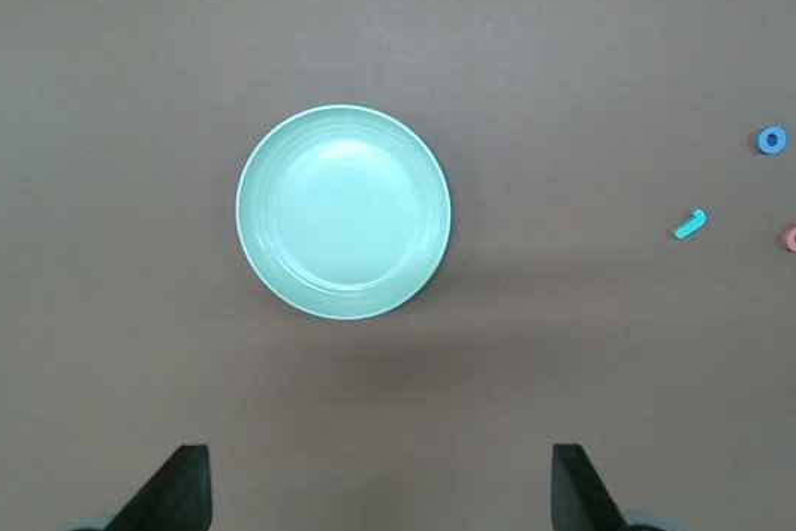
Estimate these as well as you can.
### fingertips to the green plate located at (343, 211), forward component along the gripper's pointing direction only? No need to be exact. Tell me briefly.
Estimated 39cm.

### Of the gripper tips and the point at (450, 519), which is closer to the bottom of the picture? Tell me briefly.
The point at (450, 519) is nearer the bottom of the picture than the gripper tips.

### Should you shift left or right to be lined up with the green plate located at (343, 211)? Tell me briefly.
Left for the green plate located at (343, 211).

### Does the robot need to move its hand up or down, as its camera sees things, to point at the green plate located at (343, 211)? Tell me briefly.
Up in the wrist-cam view.

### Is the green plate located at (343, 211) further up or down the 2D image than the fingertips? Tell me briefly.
The green plate located at (343, 211) is further up in the 2D image.

